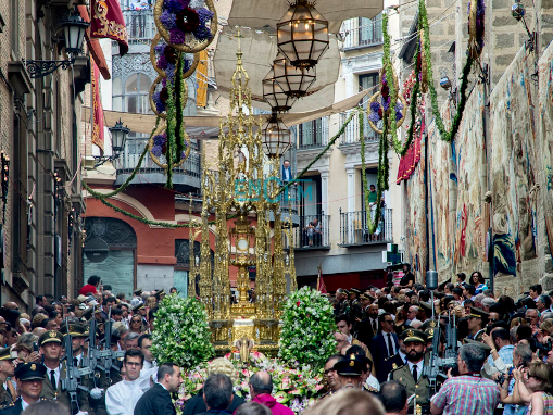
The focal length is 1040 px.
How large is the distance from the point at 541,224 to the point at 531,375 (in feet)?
27.5

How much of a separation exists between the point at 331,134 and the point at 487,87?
2164cm

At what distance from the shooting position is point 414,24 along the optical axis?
30984 mm

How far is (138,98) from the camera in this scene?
3676 cm

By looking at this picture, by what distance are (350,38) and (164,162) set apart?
32.5 feet

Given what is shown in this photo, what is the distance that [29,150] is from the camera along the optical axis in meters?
22.5

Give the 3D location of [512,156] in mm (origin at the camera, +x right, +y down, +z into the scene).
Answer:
(3948, -846, 17468)

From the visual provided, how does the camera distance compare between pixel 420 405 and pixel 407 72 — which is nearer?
pixel 420 405

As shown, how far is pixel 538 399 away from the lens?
7.37 m

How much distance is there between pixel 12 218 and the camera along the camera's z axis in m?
20.0

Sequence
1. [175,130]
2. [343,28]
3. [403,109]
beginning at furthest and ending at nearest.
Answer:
[343,28]
[403,109]
[175,130]

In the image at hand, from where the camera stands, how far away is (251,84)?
21.7 m

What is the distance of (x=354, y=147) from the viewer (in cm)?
4001

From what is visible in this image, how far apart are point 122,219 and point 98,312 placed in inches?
727

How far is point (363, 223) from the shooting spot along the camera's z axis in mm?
38918

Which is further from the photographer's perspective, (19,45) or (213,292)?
(19,45)

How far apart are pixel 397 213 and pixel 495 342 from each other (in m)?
29.6

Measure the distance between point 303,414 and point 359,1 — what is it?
1284cm

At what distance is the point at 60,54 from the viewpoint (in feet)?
95.8

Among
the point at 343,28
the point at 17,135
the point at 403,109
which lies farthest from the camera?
the point at 343,28

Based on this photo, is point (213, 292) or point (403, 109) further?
point (403, 109)

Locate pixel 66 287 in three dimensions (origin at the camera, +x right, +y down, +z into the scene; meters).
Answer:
(-5.75, 2.19, 28.57)

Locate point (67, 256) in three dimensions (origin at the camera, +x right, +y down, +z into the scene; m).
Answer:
(-5.77, 1.37, 28.79)
